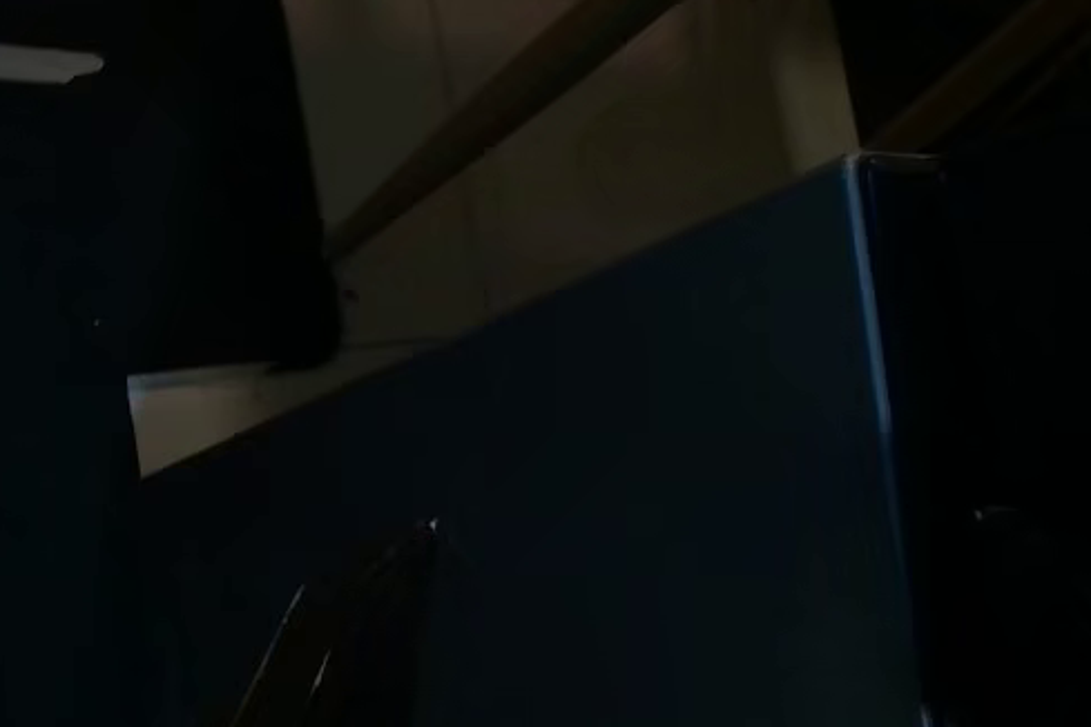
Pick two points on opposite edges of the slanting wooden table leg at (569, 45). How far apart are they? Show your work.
Physical size ≈ 4.3 cm
Edge pixels: (552, 24), (590, 71)
Size in the image = √((590 − 552)² + (71 − 24)²) = 60 px
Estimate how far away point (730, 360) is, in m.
0.20
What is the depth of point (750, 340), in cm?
19.4
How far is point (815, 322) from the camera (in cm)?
17.7
